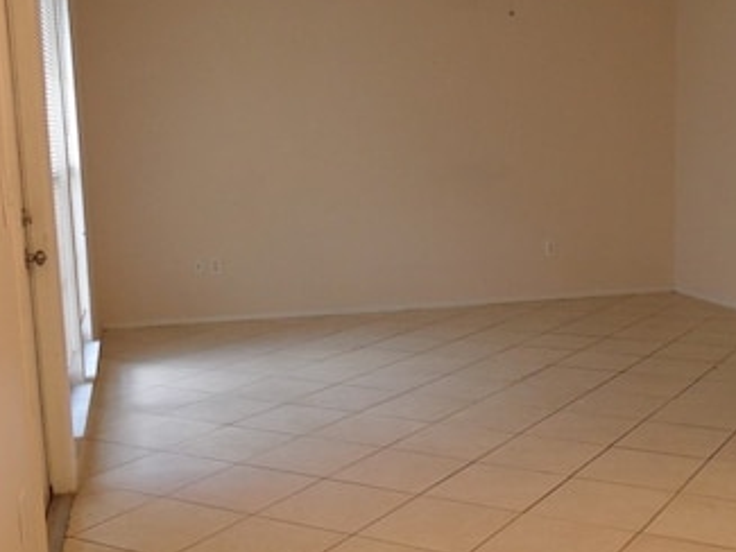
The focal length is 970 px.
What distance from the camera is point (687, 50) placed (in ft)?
22.8

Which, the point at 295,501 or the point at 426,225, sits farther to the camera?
the point at 426,225

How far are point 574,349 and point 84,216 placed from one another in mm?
3186

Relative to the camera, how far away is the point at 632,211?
727 centimetres

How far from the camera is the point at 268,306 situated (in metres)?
6.95

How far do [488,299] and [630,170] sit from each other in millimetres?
1483

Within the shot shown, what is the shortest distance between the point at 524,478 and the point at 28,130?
2.10 metres

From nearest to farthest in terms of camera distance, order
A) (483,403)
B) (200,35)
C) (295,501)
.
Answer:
(295,501)
(483,403)
(200,35)

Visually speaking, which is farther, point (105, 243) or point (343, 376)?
point (105, 243)

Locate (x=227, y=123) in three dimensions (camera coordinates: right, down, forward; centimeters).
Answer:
(-92, -102, 668)

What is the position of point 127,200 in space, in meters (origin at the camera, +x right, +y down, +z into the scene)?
(-1.55, -0.50, 6.65)

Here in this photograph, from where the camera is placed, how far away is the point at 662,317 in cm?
642

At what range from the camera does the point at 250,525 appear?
3.33m

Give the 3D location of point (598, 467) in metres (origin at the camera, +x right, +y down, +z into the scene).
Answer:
(0.89, 0.74, 3.66)

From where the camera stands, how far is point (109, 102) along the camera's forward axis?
6539 millimetres

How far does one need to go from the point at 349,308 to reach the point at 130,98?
6.64ft

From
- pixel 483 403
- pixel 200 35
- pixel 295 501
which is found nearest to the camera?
pixel 295 501

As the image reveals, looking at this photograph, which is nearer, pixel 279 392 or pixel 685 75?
pixel 279 392

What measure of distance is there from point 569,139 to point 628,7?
42.0 inches

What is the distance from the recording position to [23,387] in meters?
2.70

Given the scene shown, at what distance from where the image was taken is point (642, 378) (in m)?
4.89

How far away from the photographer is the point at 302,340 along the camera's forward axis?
6204mm

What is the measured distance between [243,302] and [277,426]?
2.57 m
